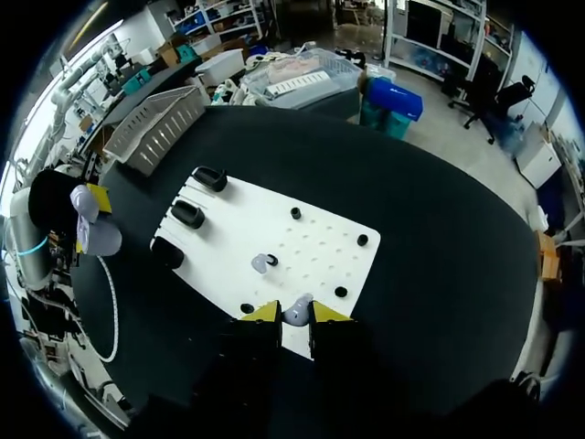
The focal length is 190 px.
Quick one: depth of point (x=355, y=150)? Round it. I'd say 26 centimeters.
I need to know which is nearer the camera, point (x=178, y=341) or point (x=323, y=86). Pretty sure it's point (x=178, y=341).
Is the camera closer to point (x=228, y=91) than to point (x=380, y=184)? (Y/N) N.
Point (x=303, y=361) or point (x=189, y=326): which one is farther away from the camera? Point (x=189, y=326) is further.
